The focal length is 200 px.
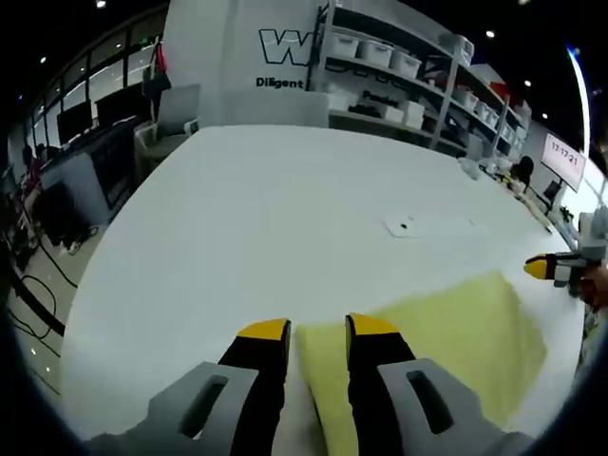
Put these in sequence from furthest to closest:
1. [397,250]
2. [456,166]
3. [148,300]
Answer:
1. [456,166]
2. [397,250]
3. [148,300]

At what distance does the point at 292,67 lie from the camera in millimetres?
1711

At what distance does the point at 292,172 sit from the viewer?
0.386 meters

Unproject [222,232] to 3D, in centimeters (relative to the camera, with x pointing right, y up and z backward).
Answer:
(-10.9, -0.5, -24.0)

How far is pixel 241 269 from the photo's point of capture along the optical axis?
20.3 centimetres

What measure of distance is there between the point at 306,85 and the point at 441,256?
233.5cm

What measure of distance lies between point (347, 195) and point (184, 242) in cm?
26.6

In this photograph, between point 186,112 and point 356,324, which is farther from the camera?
point 186,112

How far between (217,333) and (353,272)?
156 mm

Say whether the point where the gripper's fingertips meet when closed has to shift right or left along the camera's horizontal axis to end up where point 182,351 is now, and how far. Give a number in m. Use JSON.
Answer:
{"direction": "left", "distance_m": 0.106}

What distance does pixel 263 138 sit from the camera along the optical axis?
55.0 centimetres

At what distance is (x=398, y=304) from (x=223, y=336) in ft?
0.571

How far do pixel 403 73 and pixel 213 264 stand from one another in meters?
2.278

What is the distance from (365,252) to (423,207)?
205mm

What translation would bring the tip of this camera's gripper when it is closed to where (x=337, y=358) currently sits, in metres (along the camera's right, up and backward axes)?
(0.027, -0.058, -0.017)

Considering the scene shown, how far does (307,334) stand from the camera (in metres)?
0.158

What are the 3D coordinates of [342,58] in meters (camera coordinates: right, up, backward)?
(0.292, 1.457, -1.260)

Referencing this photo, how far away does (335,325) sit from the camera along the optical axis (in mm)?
168

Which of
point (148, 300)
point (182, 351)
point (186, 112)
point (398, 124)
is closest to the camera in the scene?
point (182, 351)

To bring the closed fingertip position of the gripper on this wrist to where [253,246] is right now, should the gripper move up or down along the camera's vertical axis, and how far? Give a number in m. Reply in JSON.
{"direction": "up", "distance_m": 0.029}

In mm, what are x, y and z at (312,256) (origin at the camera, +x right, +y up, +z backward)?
(4, -33, -229)

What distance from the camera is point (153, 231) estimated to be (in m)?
0.222

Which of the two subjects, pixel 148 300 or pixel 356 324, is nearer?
pixel 356 324

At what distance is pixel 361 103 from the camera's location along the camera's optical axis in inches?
82.82

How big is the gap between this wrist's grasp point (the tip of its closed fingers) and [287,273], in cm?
8.6

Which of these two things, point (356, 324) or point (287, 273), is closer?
point (356, 324)

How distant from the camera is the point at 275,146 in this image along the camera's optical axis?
0.497 meters
